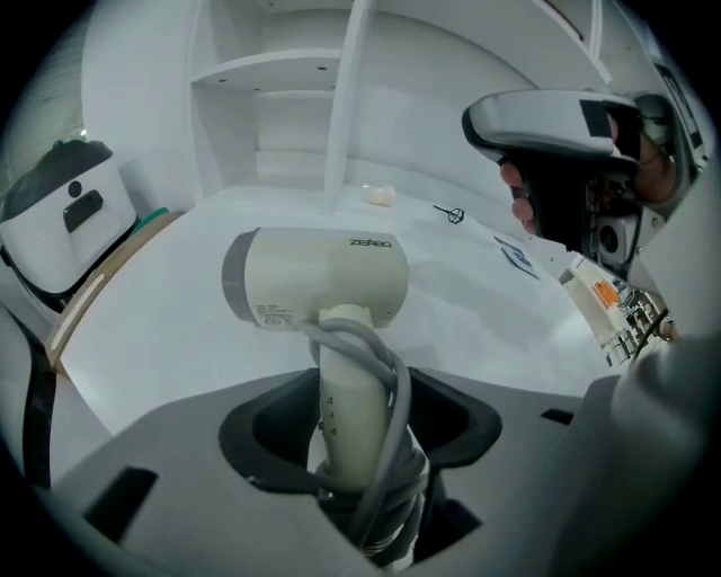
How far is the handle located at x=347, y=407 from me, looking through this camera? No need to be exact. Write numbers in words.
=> three inches
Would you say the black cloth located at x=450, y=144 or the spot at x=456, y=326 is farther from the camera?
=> not in view
